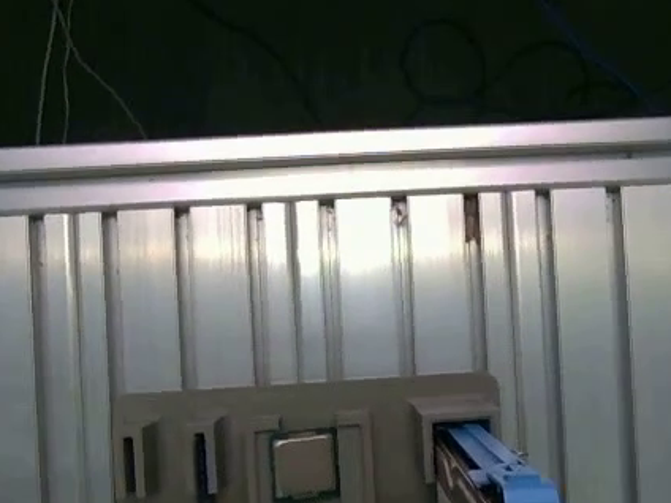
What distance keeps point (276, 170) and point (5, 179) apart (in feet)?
0.493

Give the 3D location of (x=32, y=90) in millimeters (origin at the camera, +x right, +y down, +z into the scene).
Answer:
(-571, -301, 1232)

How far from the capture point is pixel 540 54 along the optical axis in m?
1.209

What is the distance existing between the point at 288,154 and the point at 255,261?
62 mm

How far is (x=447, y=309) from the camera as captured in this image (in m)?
0.344

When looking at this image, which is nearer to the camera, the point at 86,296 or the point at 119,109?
the point at 86,296

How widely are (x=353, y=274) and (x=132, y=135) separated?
97.8cm

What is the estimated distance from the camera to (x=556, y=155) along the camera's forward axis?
1.165 ft

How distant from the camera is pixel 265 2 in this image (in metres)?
1.228

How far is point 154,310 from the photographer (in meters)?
0.347

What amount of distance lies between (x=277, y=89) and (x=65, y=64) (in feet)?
1.325

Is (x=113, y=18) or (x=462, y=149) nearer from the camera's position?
(x=462, y=149)

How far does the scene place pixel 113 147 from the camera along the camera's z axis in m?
0.355

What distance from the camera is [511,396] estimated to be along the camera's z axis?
33.7 centimetres

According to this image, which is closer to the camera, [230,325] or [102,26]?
[230,325]

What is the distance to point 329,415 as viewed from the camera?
328 millimetres

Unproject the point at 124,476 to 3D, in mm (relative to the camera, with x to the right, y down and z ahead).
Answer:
(-105, 112, 307)

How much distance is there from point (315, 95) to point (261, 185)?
2.925 feet

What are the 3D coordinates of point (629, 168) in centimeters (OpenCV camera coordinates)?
(16.4, -4.6, 34.8)

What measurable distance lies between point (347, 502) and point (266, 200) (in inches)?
6.64

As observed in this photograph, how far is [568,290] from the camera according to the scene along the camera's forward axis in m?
0.344
